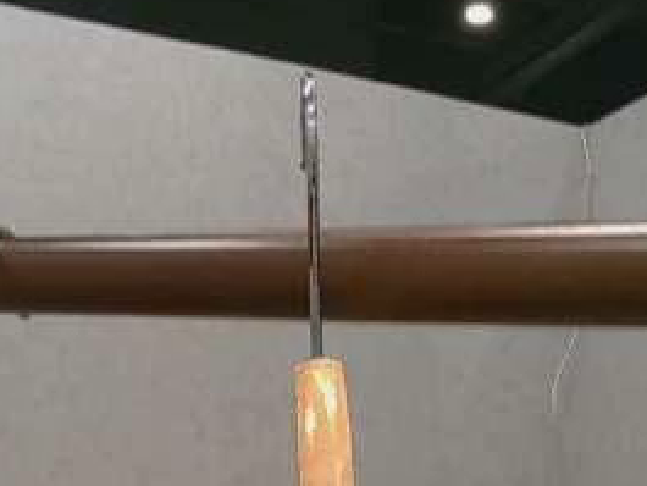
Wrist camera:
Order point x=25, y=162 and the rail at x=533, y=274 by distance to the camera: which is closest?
rail at x=533, y=274

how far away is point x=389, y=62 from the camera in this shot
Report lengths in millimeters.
5716

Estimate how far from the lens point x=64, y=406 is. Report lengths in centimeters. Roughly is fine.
182

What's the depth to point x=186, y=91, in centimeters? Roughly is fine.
201

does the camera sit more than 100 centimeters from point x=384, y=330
yes

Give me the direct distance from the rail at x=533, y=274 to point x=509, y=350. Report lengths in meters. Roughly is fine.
1.95

